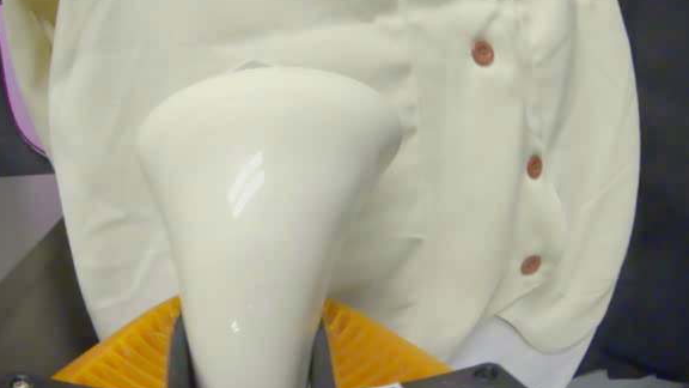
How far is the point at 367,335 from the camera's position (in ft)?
0.399

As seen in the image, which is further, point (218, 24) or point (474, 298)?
point (474, 298)

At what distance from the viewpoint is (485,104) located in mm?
200

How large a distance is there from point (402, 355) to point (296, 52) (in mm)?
146

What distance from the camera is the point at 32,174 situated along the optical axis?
0.448 meters

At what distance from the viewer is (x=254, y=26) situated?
158 mm

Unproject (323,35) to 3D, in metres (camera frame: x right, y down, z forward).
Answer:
(-0.007, -0.083, 0.167)

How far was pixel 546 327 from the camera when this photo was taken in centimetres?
27.7

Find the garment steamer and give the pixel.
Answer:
(257, 212)

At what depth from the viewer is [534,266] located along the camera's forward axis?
25.2 cm

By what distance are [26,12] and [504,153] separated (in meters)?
0.281

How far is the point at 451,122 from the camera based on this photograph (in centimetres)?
19.8

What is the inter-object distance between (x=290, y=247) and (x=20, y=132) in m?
0.558

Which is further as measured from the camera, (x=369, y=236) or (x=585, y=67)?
(x=585, y=67)

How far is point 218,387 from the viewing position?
0.098 m

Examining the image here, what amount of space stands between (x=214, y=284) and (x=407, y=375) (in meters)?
0.062

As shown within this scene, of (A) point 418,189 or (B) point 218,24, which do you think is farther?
(A) point 418,189

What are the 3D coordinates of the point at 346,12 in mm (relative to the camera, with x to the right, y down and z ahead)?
(4, -98, 169)
